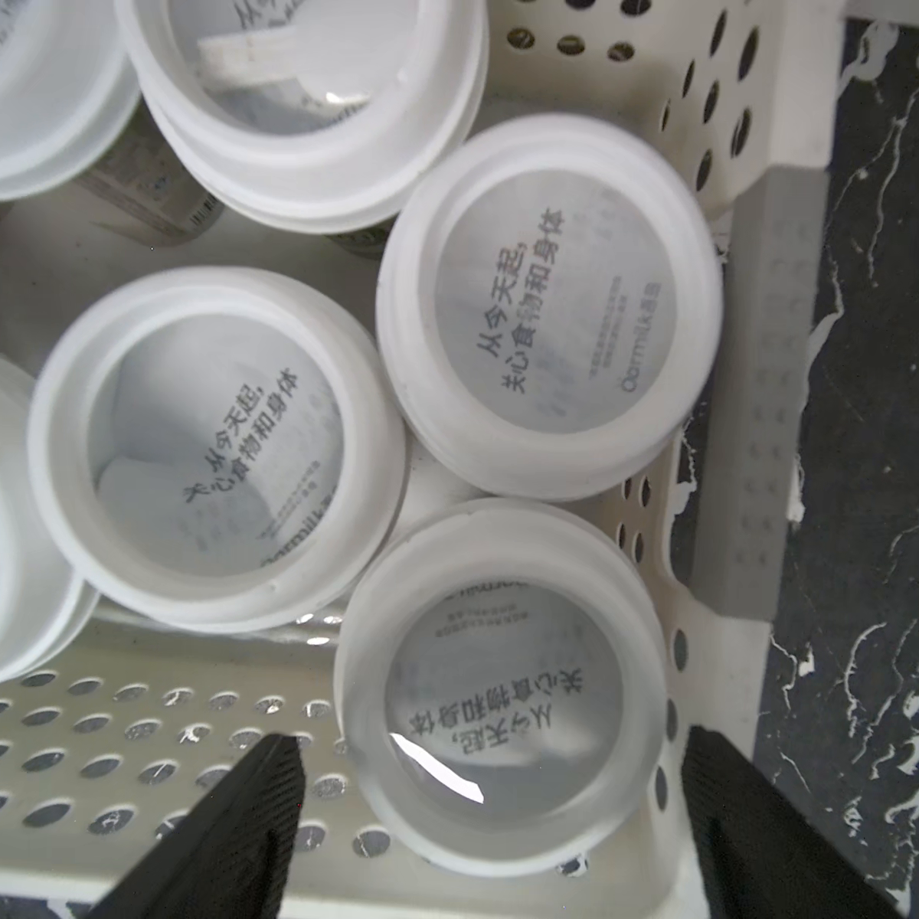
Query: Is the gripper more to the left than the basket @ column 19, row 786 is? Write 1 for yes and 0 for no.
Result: 0
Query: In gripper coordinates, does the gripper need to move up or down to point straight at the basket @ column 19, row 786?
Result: down
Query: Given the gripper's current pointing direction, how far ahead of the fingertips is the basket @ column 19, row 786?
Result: 1.6 cm
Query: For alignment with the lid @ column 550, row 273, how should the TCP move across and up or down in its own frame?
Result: right: 1.0 cm, up: 7.4 cm
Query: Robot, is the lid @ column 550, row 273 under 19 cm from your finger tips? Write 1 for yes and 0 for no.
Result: 1
